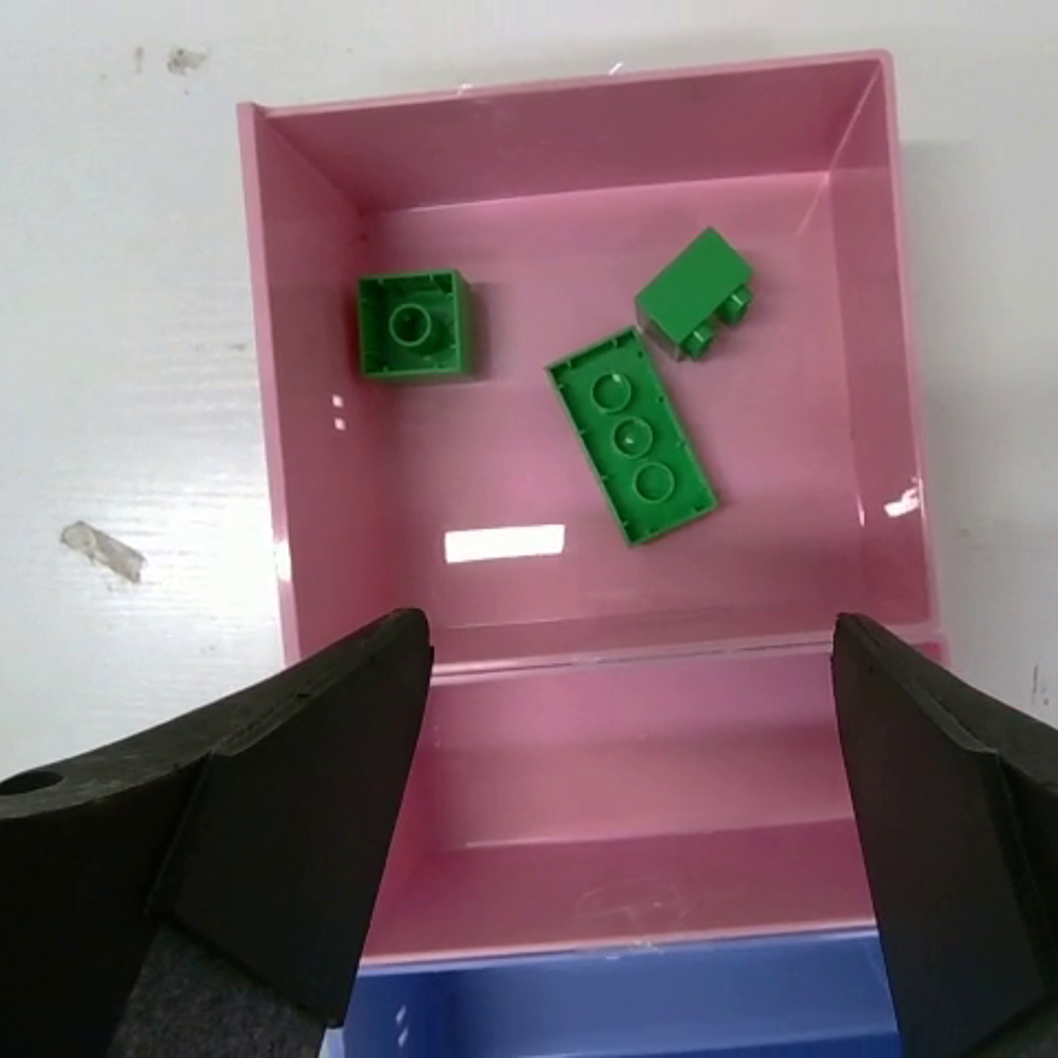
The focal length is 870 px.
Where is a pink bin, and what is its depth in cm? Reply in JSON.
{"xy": [629, 781], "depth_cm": 28.9}
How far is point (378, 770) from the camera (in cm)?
12.5
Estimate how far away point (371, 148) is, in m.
0.243
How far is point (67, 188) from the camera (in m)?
0.291
